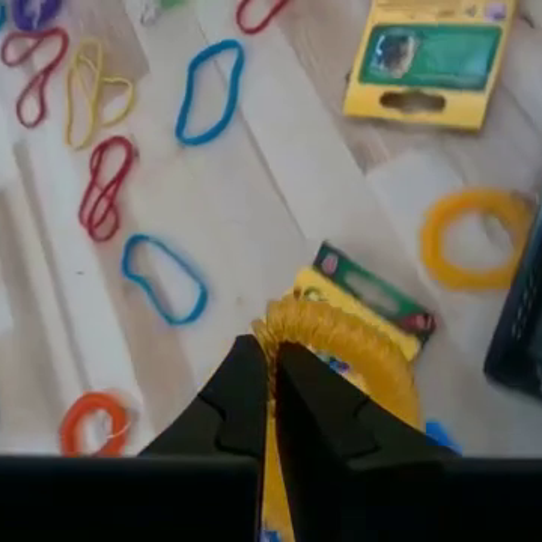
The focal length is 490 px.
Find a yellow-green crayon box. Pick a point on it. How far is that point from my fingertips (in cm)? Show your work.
Where the fingertips would meet: pixel (269, 357), depth ≈ 10.9 cm
Yellow-green crayon box: pixel (423, 76), depth ≈ 24.6 cm
Ahead = object depth − fingertip depth = 24.6 − 10.9 = 13.7 cm
Right of the fingertips ≈ 9.2 cm
Down from the fingertips ≈ -11.9 cm
Straight-line distance = √(ahead² + right² + down²) = √(13.7² + 9.2² + (-11.9)²) = 20.3 cm
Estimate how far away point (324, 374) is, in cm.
8.4
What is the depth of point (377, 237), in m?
0.256
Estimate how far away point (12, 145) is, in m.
0.391
